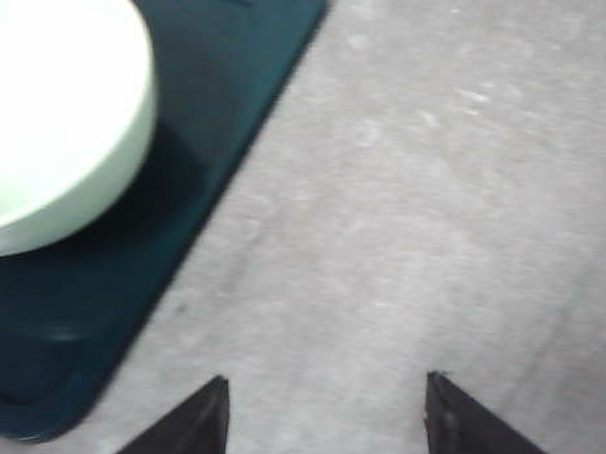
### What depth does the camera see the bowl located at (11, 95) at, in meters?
Approximately 0.278 meters.

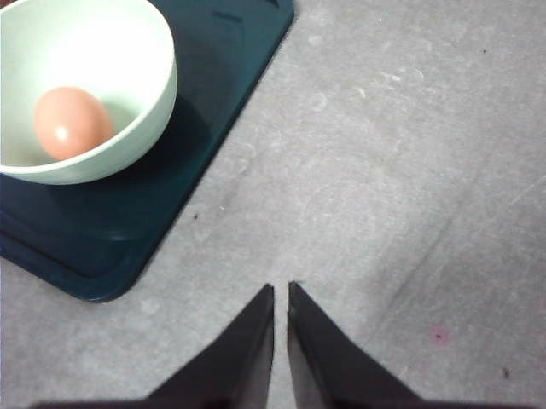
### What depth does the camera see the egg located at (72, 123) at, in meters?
Approximately 0.220 meters.

